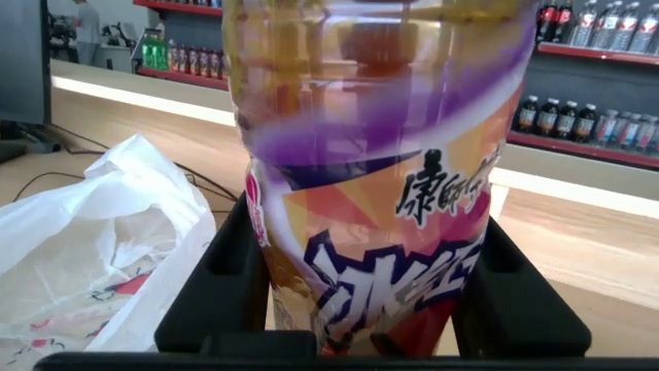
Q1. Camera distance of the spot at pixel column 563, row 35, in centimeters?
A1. Approx. 142.7 cm

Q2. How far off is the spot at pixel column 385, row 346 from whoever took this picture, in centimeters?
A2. Approx. 8.2 cm

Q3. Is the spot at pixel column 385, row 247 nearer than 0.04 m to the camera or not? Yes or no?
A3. No

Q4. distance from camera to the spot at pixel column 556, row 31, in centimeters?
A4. Approx. 143.0 cm

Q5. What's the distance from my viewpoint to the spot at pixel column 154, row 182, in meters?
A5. Approx. 0.368 m

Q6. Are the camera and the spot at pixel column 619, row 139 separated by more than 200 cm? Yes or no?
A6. No

